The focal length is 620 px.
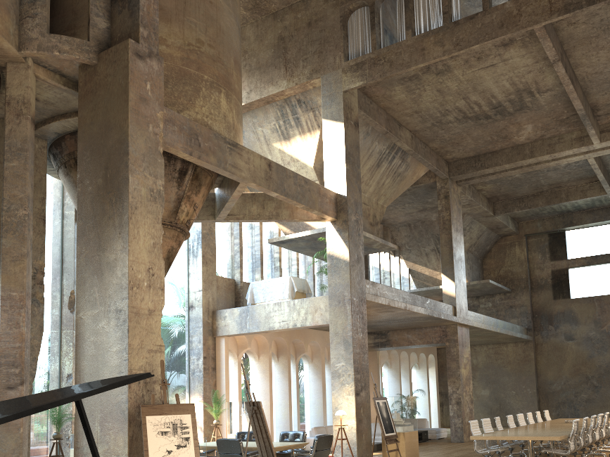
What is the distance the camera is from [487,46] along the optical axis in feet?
48.4

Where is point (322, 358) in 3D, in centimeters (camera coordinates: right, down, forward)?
(59, 436, 2039)

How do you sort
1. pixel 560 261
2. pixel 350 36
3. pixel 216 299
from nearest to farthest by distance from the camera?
pixel 350 36
pixel 216 299
pixel 560 261

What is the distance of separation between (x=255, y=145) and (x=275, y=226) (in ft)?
10.4

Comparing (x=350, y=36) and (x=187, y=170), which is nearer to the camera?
(x=187, y=170)

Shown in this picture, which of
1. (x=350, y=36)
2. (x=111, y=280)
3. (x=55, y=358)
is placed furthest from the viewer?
(x=55, y=358)

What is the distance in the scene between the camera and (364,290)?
47.9 ft

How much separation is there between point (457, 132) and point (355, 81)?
17.2 feet

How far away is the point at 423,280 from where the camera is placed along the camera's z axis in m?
28.1

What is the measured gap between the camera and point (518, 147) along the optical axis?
795 inches

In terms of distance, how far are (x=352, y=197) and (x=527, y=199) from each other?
42.2 ft

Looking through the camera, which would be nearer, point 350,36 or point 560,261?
point 350,36

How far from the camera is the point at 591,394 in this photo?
1009 inches

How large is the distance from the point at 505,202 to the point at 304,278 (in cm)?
3909

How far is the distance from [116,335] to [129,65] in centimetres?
364

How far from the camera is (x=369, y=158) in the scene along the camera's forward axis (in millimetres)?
18843

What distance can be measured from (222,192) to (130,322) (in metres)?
6.16

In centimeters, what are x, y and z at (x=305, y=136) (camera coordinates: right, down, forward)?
(2, -240, 1707)

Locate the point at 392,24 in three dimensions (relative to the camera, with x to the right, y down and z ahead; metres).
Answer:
(2.62, -6.01, 19.64)

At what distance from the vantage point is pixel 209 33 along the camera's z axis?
12.0 meters

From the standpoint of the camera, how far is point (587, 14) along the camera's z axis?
1372 centimetres

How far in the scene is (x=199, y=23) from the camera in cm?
1190
